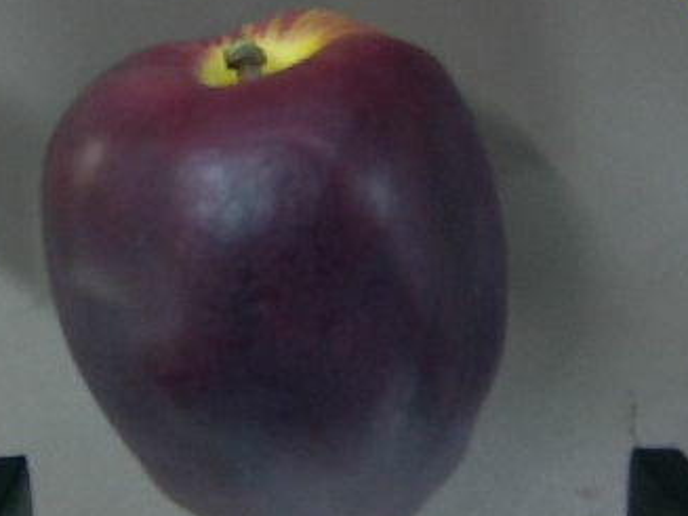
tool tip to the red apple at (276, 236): 5 centimeters
